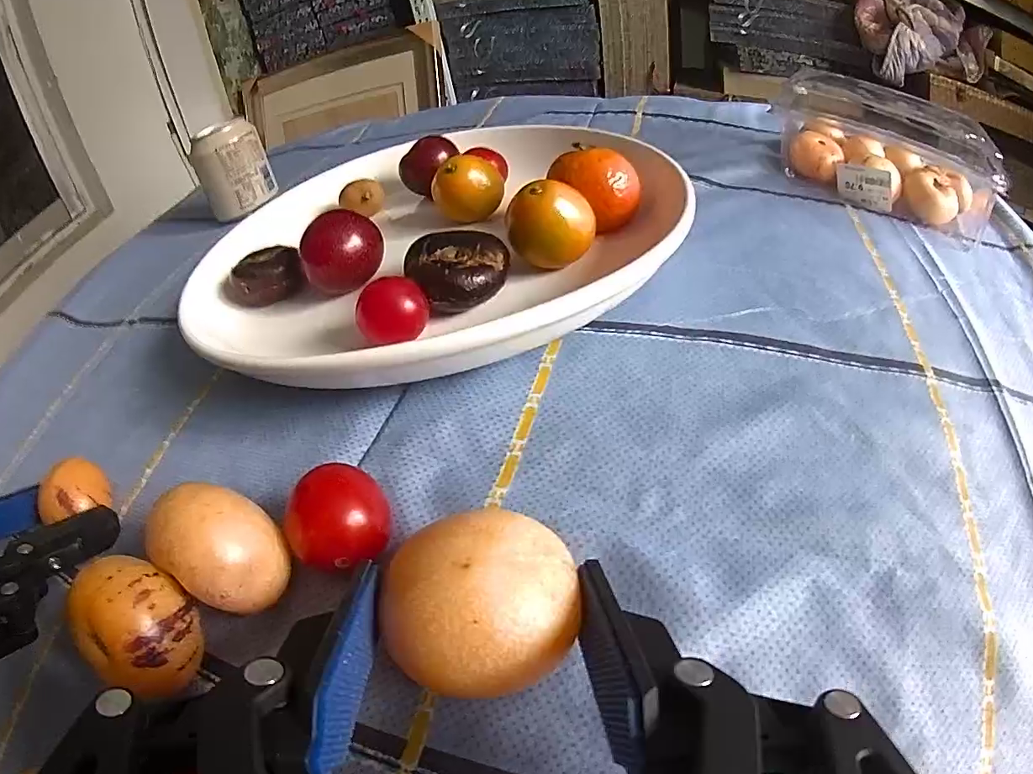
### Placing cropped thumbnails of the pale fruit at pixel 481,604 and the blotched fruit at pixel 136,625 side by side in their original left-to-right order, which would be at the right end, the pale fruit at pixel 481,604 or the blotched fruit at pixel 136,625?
the pale fruit

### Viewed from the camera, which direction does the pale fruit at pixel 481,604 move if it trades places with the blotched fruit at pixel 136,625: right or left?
left

